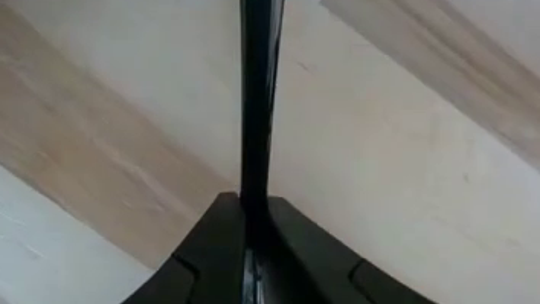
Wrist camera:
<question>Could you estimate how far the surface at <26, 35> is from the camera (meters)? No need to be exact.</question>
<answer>Close to 0.13 meters.</answer>
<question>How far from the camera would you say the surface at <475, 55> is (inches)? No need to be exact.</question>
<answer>That's 5 inches.</answer>
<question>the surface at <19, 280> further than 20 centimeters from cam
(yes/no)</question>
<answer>No.</answer>
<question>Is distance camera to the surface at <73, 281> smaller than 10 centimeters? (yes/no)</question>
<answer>No.</answer>
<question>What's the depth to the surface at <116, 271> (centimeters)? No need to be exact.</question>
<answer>Looks like 15 centimeters.</answer>
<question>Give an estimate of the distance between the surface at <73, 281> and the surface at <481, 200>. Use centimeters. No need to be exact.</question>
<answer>The distance is about 12 centimeters.</answer>
